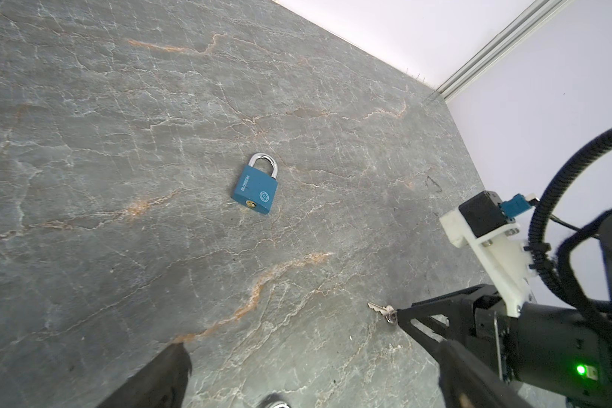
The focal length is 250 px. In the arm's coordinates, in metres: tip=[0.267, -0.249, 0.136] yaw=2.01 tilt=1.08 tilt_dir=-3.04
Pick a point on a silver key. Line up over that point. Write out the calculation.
Silver key: pixel (386, 311)
Where the gripper would land: (217, 366)
Gap right in the image ≈ 0.182 m
Gap up in the image ≈ 0.051 m
Image right, in the arm's axes = (cos(yaw), sin(yaw)) = (cos(2.01), sin(2.01)) = (-0.425, 0.905)
Image up, in the arm's axes = (-sin(yaw), cos(yaw)) = (-0.905, -0.425)
Move = gap right × image right + gap up × image up = 0.182 × (-0.425, 0.905) + 0.051 × (-0.905, -0.425) = (-0.124, 0.143) m
Target = tip + move = (0.267, -0.249) + (-0.124, 0.143) = (0.143, -0.106) m
Length of the move = √((-0.124)² + 0.143²) = 0.189 m
Lined up before moving (within 0.02 m)? 0.189 ≥ 0.02, so no
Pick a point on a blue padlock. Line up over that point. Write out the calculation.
Blue padlock: pixel (257, 185)
Where the gripper would land: (217, 366)
Gap right in the image ≈ 0.009 m
Gap up in the image ≈ 0.144 m
Image right, in the arm's axes = (cos(yaw), sin(yaw)) = (cos(2.01), sin(2.01)) = (-0.425, 0.905)
Image up, in the arm's axes = (-sin(yaw), cos(yaw)) = (-0.905, -0.425)
Move = gap right × image right + gap up × image up = 0.009 × (-0.425, 0.905) + 0.144 × (-0.905, -0.425) = (-0.134, -0.053) m
Target = tip + move = (0.267, -0.249) + (-0.134, -0.053) = (0.133, -0.302) m
Length of the move = √((-0.134)² + (-0.053)²) = 0.144 m
Lined up before moving (within 0.02 m)? 0.144 ≥ 0.02, so no
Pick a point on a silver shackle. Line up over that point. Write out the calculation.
Silver shackle: pixel (257, 155)
Where the gripper would land: (217, 366)
Gap right in the image ≈ 0.008 m
Gap up in the image ≈ 0.181 m
Image right, in the arm's axes = (cos(yaw), sin(yaw)) = (cos(2.01), sin(2.01)) = (-0.425, 0.905)
Image up, in the arm's axes = (-sin(yaw), cos(yaw)) = (-0.905, -0.425)
Move = gap right × image right + gap up × image up = 0.008 × (-0.425, 0.905) + 0.181 × (-0.905, -0.425) = (-0.167, -0.070) m
Target = tip + move = (0.267, -0.249) + (-0.167, -0.070) = (0.100, -0.319) m
Length of the move = √((-0.167)² + (-0.070)²) = 0.181 m
Lined up before moving (within 0.02 m)? 0.181 ≥ 0.02, so no
